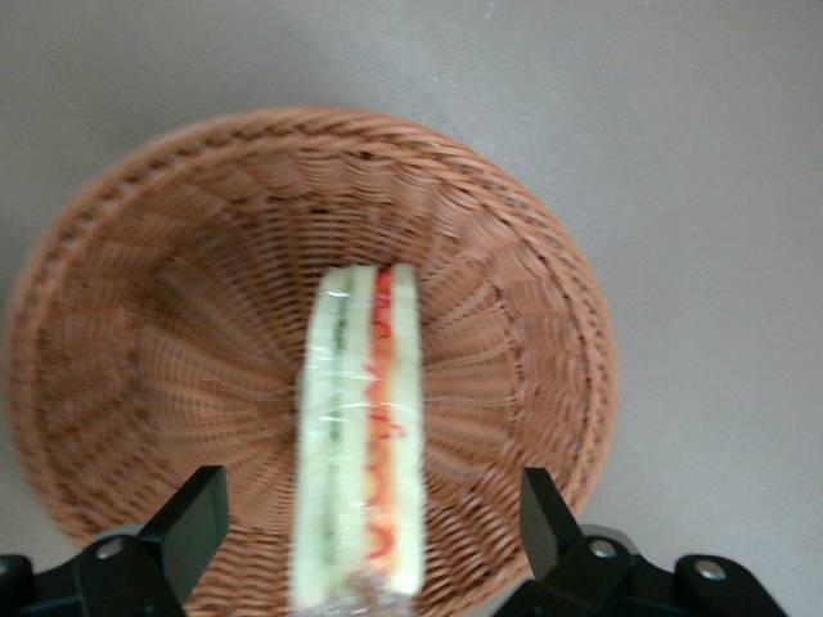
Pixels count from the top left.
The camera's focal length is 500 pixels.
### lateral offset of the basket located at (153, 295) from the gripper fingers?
About 12.3 centimetres to the left, I think.

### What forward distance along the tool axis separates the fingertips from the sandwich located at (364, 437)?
Around 4.0 centimetres to go.

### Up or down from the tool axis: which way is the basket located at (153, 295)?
Go up.

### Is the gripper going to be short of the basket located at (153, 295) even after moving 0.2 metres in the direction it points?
No.

